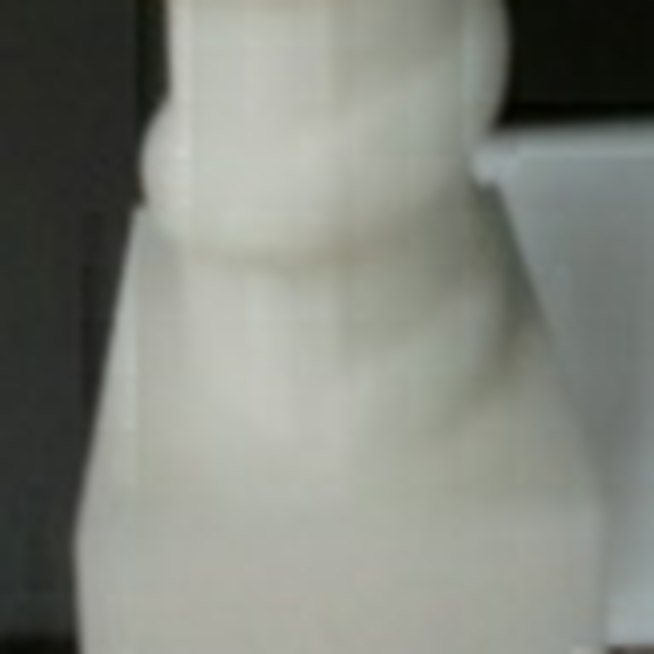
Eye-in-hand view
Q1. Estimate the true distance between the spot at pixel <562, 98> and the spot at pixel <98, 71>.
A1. approx. 5.0 centimetres

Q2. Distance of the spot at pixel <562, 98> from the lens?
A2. approx. 11.9 centimetres

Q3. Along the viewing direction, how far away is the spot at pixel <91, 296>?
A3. approx. 11.6 centimetres

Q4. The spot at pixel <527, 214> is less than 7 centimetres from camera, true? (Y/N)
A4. N

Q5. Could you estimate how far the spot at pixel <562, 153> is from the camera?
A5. approx. 12.0 centimetres

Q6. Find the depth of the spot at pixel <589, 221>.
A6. approx. 12.2 centimetres

